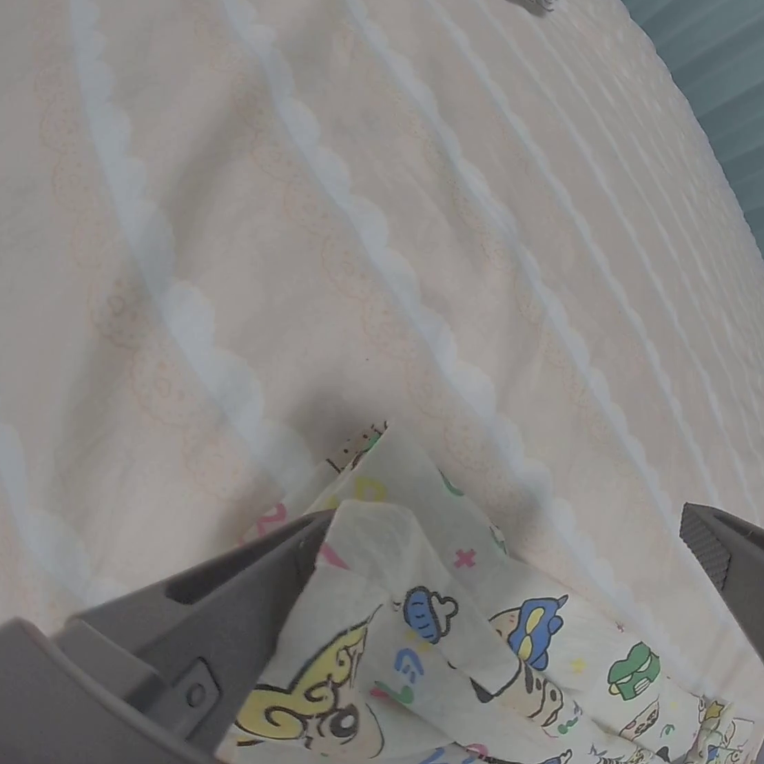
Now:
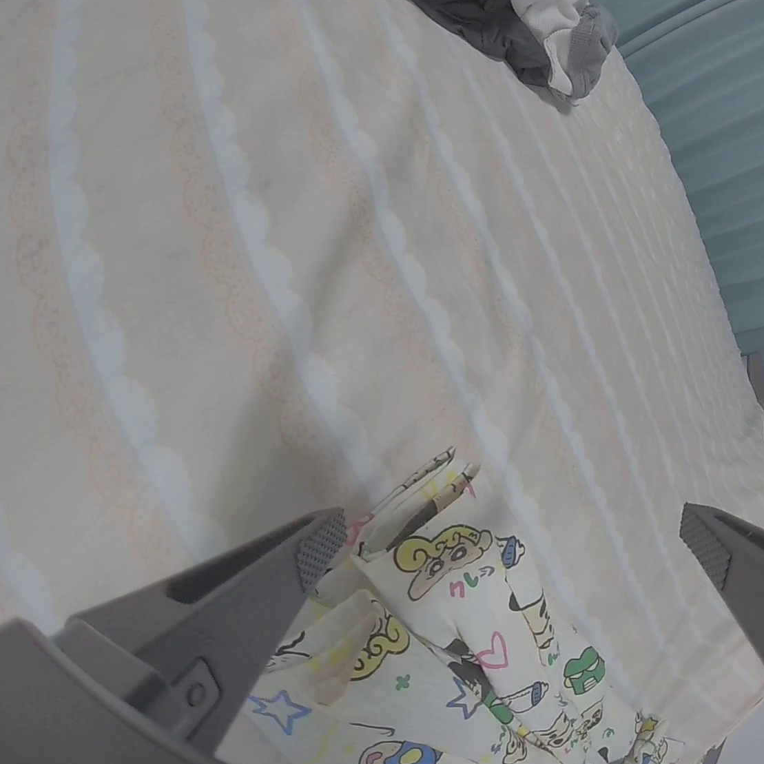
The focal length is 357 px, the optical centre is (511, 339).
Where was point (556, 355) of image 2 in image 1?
[556, 270]
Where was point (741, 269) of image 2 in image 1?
[763, 192]
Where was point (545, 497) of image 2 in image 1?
[560, 457]
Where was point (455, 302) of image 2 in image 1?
[394, 201]
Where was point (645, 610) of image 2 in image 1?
[702, 579]
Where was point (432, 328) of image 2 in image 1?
[360, 234]
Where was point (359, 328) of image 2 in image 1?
[246, 240]
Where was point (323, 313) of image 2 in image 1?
[193, 226]
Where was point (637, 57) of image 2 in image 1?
out of view
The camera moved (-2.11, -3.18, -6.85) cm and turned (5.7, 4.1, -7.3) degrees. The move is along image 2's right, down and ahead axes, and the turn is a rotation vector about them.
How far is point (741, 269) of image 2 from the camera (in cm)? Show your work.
Match in image 1: (763, 192)
Lens distortion: too large to triangulate
Depth by eye ≈ 127.1 cm
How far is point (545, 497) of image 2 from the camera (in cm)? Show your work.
Match in image 1: (560, 457)
Lens distortion: too large to triangulate
Depth by eye ≈ 24.6 cm
